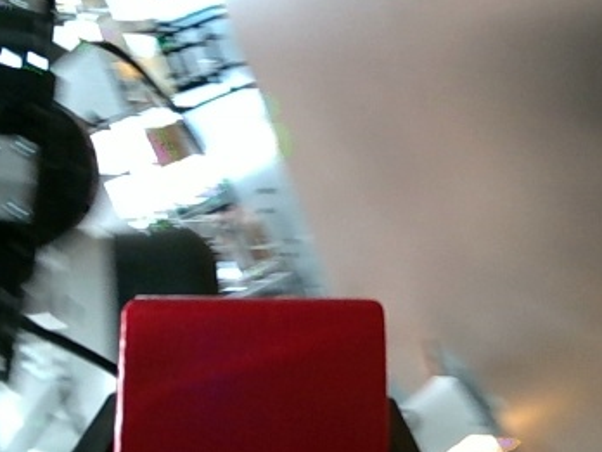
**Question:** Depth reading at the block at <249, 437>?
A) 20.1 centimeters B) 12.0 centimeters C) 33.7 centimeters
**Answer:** B) 12.0 centimeters

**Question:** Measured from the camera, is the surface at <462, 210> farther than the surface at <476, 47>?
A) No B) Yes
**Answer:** B) Yes

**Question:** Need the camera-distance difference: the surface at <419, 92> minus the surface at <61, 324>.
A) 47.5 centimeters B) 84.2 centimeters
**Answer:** A) 47.5 centimeters

